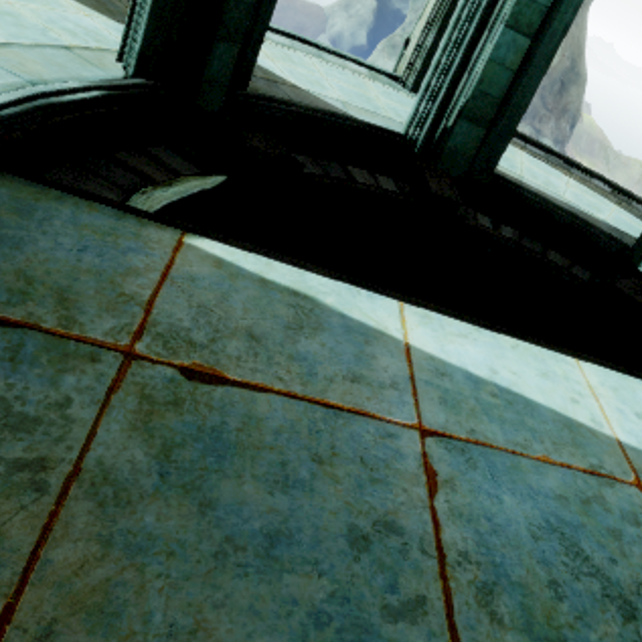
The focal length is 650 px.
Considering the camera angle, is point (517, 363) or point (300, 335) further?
point (517, 363)

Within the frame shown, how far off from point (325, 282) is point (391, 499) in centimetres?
191

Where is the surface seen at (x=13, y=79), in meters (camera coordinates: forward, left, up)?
(5.48, 2.35, 1.92)

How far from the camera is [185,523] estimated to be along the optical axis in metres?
2.83

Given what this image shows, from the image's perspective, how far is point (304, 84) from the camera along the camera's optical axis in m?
8.78

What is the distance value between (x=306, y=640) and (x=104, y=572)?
30.4 inches

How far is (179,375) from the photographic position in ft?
11.5

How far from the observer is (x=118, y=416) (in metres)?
3.17

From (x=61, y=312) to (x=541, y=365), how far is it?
331 cm

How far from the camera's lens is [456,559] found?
3.11 m

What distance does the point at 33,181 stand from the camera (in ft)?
15.9

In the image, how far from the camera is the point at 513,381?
457 cm

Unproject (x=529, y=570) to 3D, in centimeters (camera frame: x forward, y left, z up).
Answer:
(320, -105, -123)

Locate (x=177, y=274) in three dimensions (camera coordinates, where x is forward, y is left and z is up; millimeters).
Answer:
(4222, 846, 305)

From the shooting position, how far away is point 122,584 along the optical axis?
256 centimetres

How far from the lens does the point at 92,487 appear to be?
284 centimetres

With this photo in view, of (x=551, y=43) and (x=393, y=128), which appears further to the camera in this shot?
(x=393, y=128)

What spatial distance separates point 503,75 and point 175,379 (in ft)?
19.3

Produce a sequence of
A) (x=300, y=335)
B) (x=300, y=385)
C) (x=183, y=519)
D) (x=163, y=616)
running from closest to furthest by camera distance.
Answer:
(x=163, y=616) → (x=183, y=519) → (x=300, y=385) → (x=300, y=335)

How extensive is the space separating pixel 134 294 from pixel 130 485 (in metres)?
1.33

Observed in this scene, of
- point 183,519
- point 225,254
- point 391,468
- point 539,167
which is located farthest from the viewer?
point 539,167

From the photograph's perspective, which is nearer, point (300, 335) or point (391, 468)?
point (391, 468)

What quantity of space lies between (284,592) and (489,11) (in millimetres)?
6946
